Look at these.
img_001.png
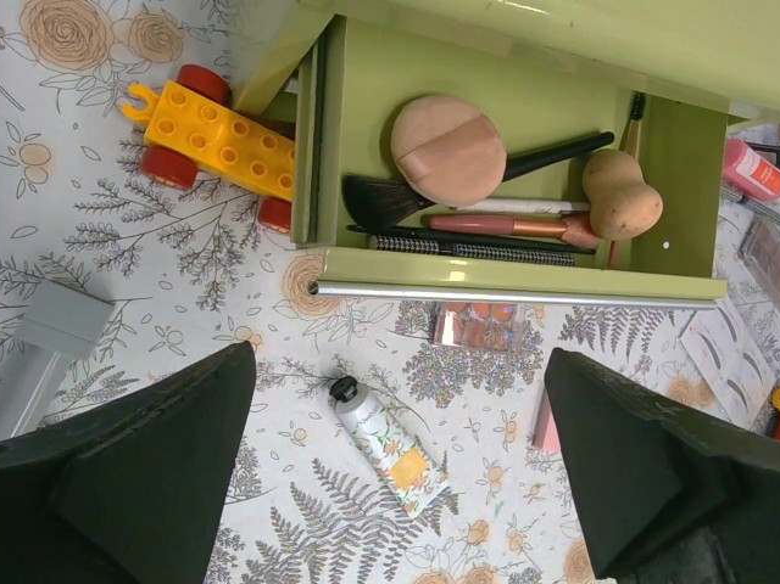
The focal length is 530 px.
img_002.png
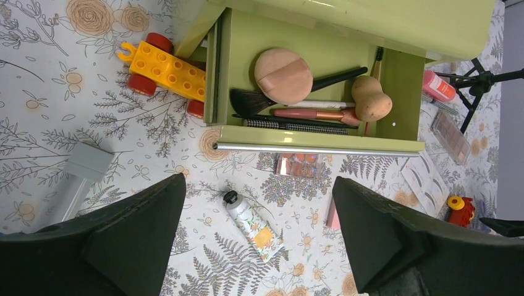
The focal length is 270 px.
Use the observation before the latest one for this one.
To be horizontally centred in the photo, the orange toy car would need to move right.
